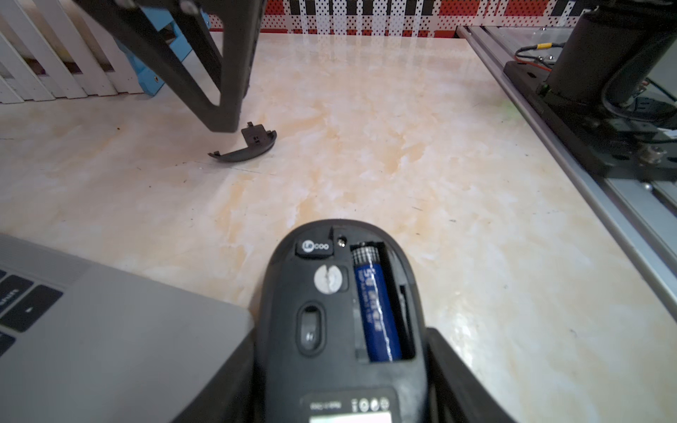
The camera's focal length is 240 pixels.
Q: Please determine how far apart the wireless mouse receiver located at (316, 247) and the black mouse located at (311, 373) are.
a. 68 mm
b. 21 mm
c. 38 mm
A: c
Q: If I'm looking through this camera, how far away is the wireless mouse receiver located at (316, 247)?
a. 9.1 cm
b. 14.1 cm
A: a
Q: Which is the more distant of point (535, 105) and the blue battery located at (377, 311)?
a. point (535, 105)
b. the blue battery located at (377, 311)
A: a
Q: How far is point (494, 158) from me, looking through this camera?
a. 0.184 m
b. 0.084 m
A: a
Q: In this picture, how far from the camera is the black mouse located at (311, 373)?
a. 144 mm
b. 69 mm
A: b
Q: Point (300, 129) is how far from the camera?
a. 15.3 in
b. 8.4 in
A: b
